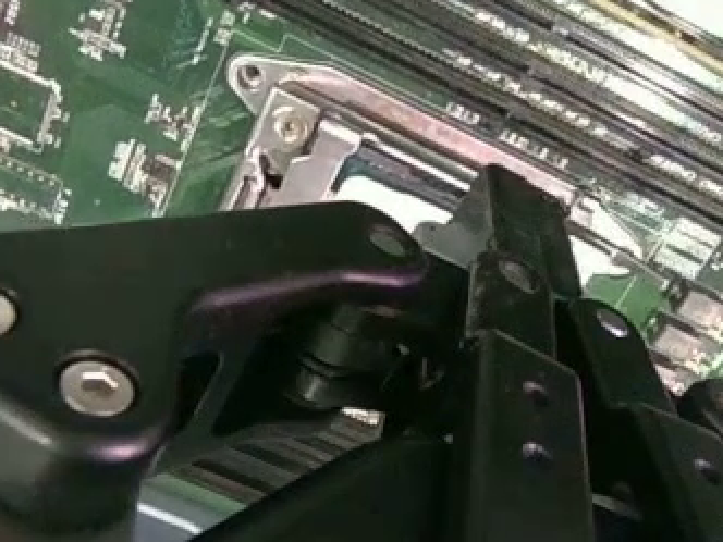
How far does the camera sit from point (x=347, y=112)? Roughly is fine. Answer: 19 centimeters.
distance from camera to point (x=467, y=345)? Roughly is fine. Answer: 10 centimeters.
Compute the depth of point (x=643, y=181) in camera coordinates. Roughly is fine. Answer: 19 centimeters.
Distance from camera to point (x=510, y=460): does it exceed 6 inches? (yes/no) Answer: No.
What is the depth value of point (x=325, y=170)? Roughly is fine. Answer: 19 centimeters.
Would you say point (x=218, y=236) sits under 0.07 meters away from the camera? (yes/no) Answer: No.
